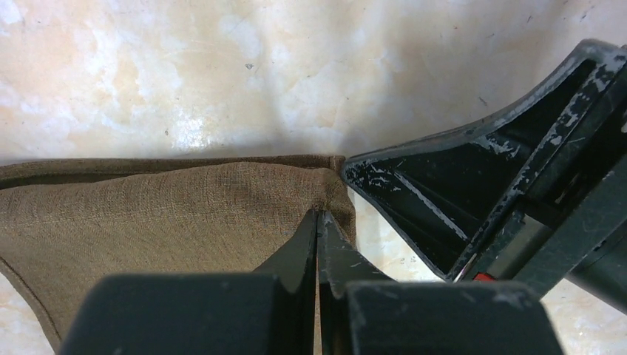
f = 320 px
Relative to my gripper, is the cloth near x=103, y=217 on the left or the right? Left, judging by the image.
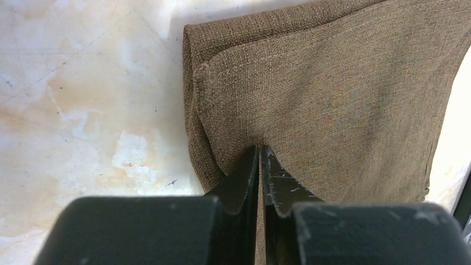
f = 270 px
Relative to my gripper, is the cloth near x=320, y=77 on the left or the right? Right, judging by the image.
